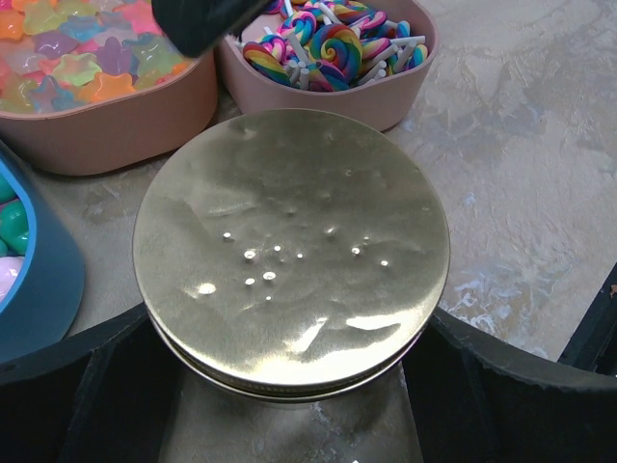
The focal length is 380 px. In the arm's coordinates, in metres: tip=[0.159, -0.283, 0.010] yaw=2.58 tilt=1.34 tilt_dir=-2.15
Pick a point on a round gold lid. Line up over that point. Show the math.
Round gold lid: at (292, 243)
Where the gripper would land: (294, 296)
Offset right in the image ≈ -0.001 m
Offset up in the image ≈ -0.006 m, after correcting for the viewing angle (in raw pixels, the point is above the landing spot)
Image right, in the arm's axes = (cos(yaw), sin(yaw)) = (cos(2.58), sin(2.58)) = (-0.846, 0.533)
Image up, in the arm's axes = (-sin(yaw), cos(yaw)) = (-0.533, -0.846)
Move = offset right × image right + offset up × image up = -0.001 × (-0.846, 0.533) + (-0.006) × (-0.533, -0.846) = (0.004, 0.005) m
Goal = tip + move = (0.159, -0.283) + (0.004, 0.005) = (0.163, -0.278) m
Length of the move = √(0.004² + 0.005²) = 0.006 m
Lined up to begin with (within 0.02 m)? 0.006 < 0.02, so yes
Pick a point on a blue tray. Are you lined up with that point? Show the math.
Blue tray: at (40, 308)
Where the gripper would land: (294, 296)
Offset right in the image ≈ -0.079 m
Offset up in the image ≈ -0.014 m
Image right, in the arm's axes = (cos(yaw), sin(yaw)) = (cos(2.58), sin(2.58)) = (-0.846, 0.533)
Image up, in the arm's axes = (-sin(yaw), cos(yaw)) = (-0.533, -0.846)
Move = offset right × image right + offset up × image up = -0.079 × (-0.846, 0.533) + (-0.014) × (-0.533, -0.846) = (0.074, -0.030) m
Goal = tip + move = (0.159, -0.283) + (0.074, -0.030) = (0.233, -0.313) m
Length of the move = √(0.074² + (-0.030)²) = 0.080 m
Lined up (within 0.02 m)? 0.080 ≥ 0.02, so no
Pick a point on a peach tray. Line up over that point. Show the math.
Peach tray: at (93, 139)
Where the gripper would land: (294, 296)
Offset right in the image ≈ -0.081 m
Offset up in the image ≈ 0.056 m
Image right, in the arm's axes = (cos(yaw), sin(yaw)) = (cos(2.58), sin(2.58)) = (-0.846, 0.533)
Image up, in the arm's axes = (-sin(yaw), cos(yaw)) = (-0.533, -0.846)
Move = offset right × image right + offset up × image up = -0.081 × (-0.846, 0.533) + 0.056 × (-0.533, -0.846) = (0.039, -0.091) m
Goal = tip + move = (0.159, -0.283) + (0.039, -0.091) = (0.198, -0.374) m
Length of the move = √(0.039² + (-0.091)²) = 0.099 m
Lined up to begin with (within 0.02 m)? 0.099 ≥ 0.02, so no
